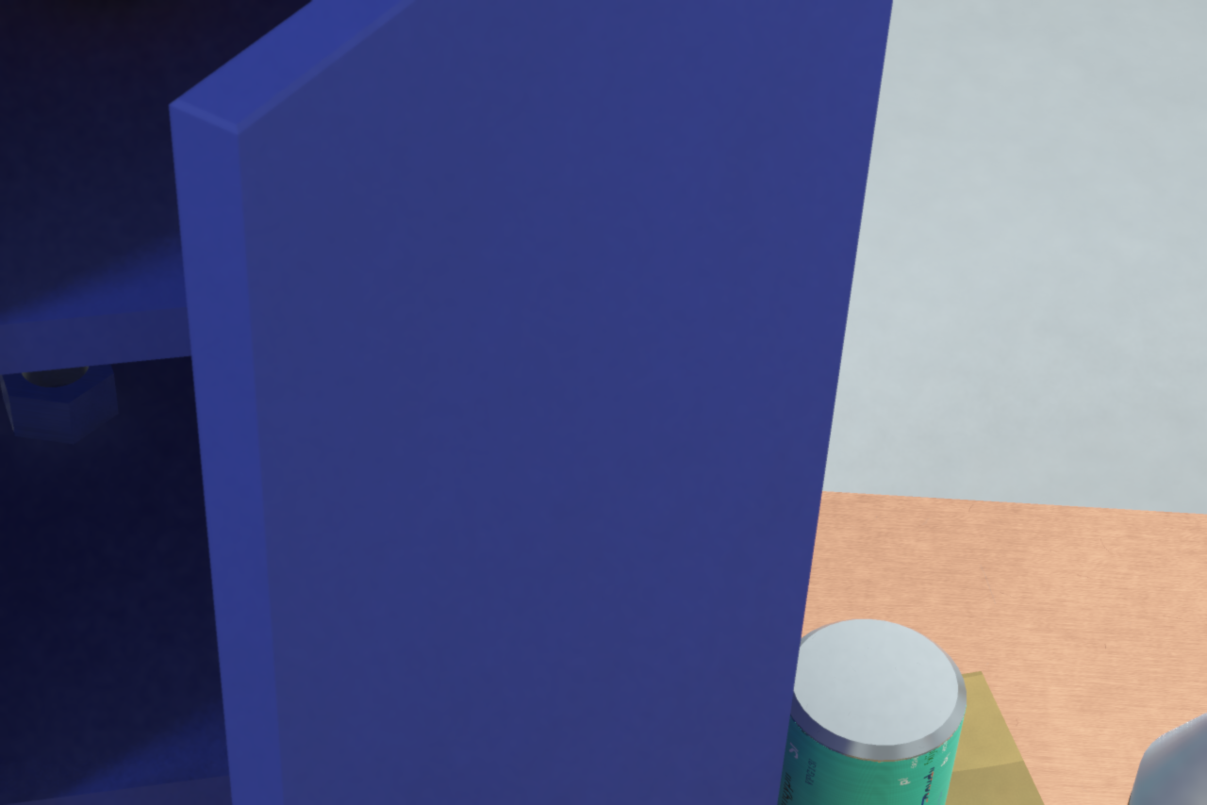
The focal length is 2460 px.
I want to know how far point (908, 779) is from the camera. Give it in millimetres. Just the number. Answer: 955
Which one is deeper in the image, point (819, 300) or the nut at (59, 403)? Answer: nut at (59, 403)
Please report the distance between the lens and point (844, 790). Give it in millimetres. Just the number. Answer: 960
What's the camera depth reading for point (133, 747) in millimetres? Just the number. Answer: 796
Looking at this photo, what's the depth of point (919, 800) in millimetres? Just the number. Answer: 970
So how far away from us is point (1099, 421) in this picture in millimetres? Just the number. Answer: 2301
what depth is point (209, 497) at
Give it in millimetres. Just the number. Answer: 452
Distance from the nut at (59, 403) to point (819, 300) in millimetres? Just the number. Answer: 337
